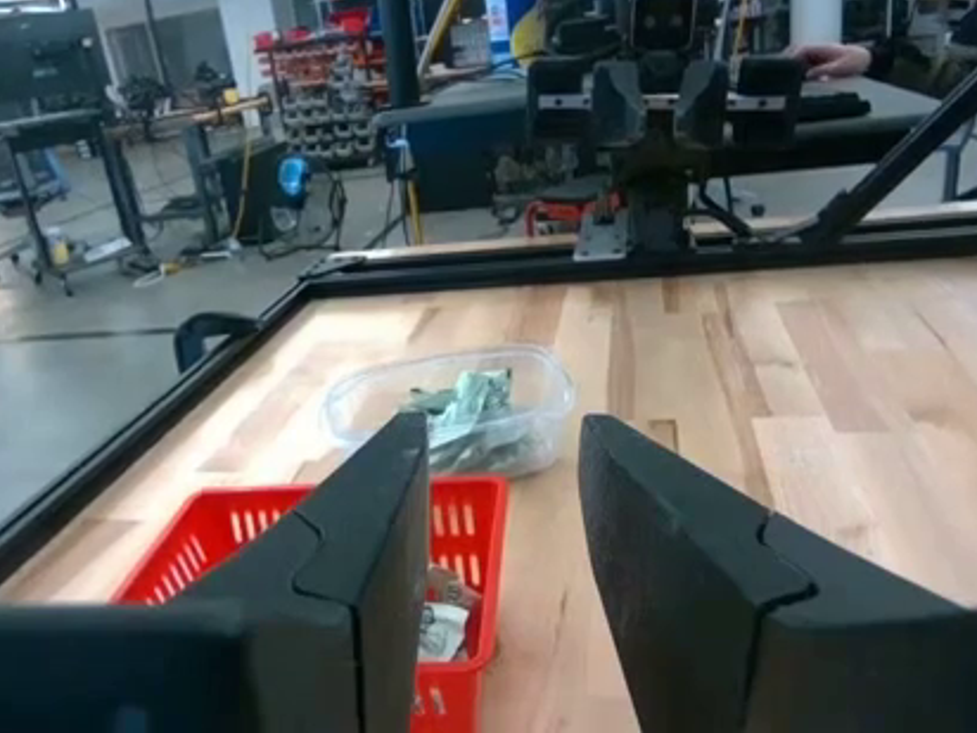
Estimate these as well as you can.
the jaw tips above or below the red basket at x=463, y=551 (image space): above
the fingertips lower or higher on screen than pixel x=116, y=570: higher
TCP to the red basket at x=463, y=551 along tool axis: 6.2 inches
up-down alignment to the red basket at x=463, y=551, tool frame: down: 5.4 inches
